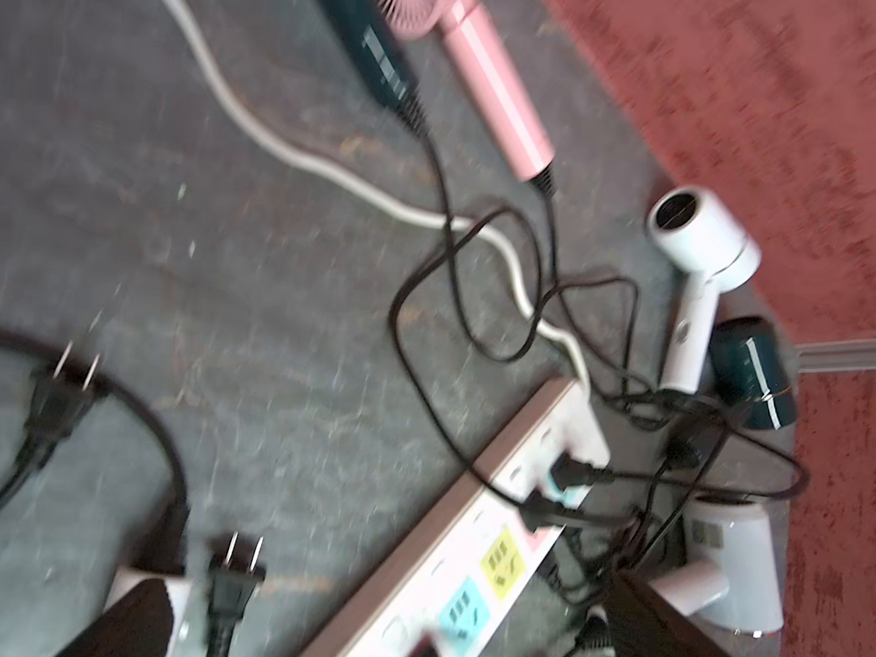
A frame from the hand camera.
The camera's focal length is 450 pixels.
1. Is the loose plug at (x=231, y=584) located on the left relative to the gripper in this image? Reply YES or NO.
YES
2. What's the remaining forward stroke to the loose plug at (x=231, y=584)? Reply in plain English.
The loose plug at (x=231, y=584) lies ahead of the gripper tips, along the gripper axis, by 84mm.
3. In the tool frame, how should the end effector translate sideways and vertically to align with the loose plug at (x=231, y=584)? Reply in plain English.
Aligning the claw with the loose plug at (x=231, y=584) in the end effector's frame takes 77mm left and 110mm down.
